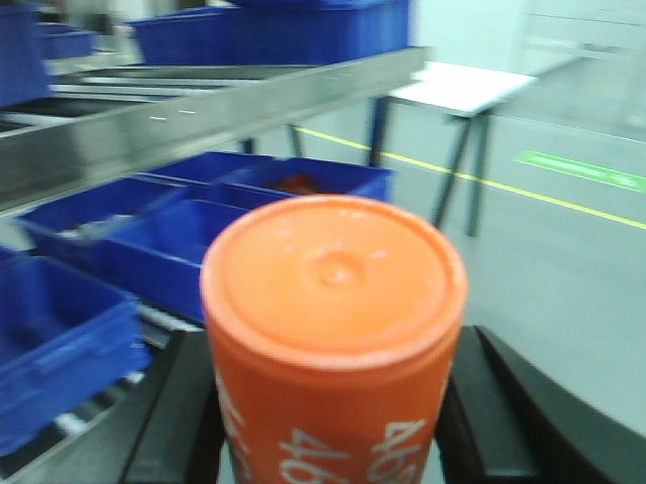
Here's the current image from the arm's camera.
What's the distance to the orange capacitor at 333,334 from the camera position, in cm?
Approx. 7.6 cm
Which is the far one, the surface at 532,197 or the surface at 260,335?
The surface at 532,197
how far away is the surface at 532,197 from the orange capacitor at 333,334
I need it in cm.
Approx. 299.0 cm
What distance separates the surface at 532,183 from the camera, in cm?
Approx. 299.6 cm
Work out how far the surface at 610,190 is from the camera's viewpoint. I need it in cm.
Approx. 292.4 cm
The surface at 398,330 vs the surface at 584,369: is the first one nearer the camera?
Yes
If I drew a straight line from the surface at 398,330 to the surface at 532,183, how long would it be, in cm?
Approx. 318.6 cm
